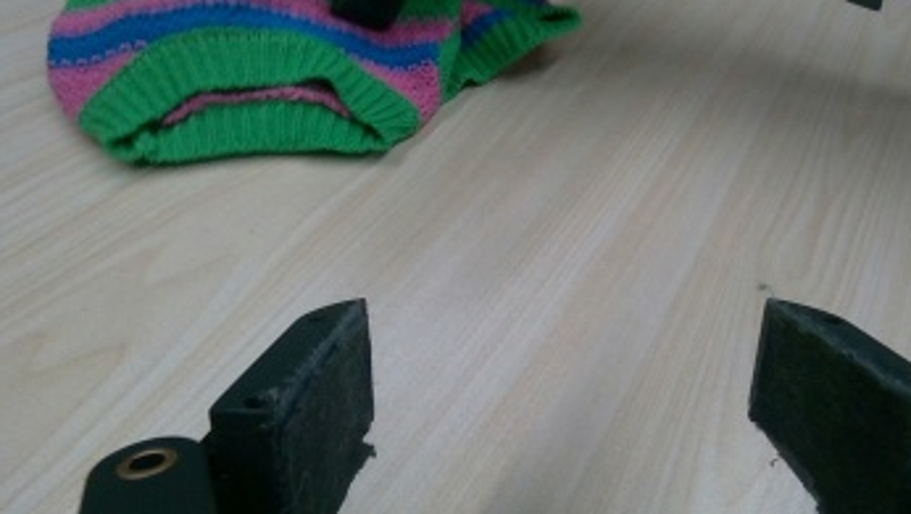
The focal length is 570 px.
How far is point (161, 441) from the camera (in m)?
0.068
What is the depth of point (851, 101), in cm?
29.1
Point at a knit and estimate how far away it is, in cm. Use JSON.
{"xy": [204, 69], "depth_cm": 20.8}
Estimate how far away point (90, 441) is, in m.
0.146
